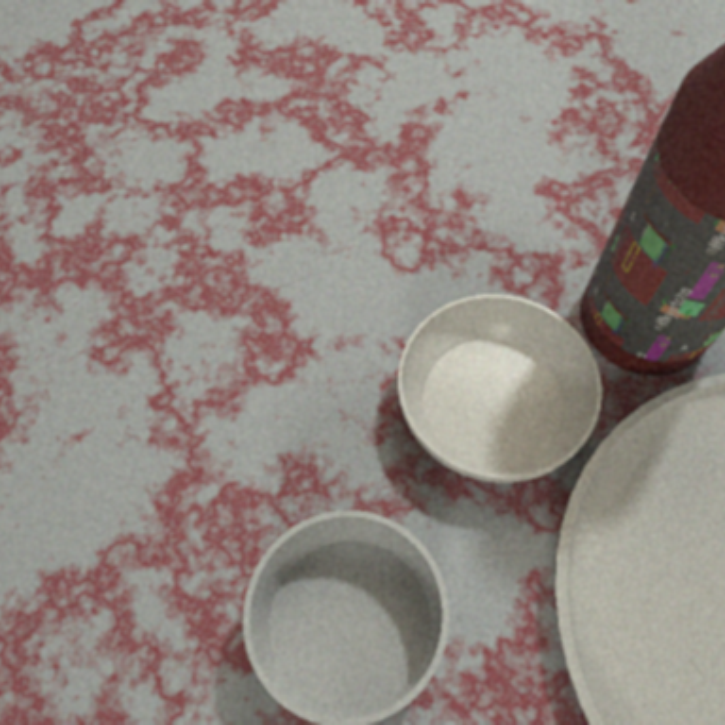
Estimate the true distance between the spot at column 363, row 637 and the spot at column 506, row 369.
4.9 inches.
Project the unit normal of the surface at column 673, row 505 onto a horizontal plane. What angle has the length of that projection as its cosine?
90 degrees.
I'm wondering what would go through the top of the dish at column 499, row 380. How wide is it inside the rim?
3.1 inches.
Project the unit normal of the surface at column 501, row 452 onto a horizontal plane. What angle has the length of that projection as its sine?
0 degrees.
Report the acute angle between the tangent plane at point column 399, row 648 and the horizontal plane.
0 degrees.
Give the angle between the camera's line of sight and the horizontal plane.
64 degrees.
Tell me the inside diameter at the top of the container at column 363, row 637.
2.6 inches.
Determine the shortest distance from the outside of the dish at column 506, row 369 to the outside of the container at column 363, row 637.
1.3 inches.
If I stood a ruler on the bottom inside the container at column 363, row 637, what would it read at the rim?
1.1 inches.
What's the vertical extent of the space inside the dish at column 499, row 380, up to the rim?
0.8 inches.
